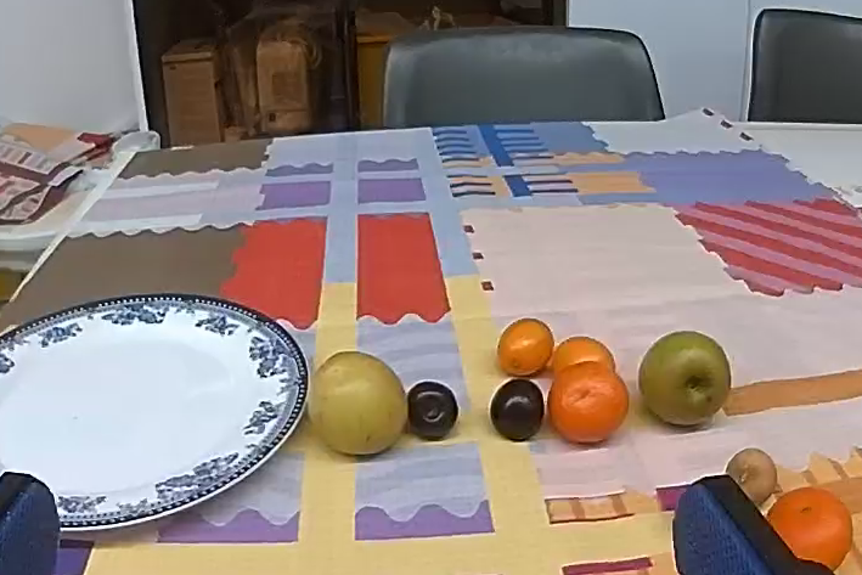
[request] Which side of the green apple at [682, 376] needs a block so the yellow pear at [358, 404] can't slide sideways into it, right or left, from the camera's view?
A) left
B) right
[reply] A)
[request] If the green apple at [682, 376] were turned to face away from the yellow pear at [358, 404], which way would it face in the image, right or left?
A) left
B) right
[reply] B)
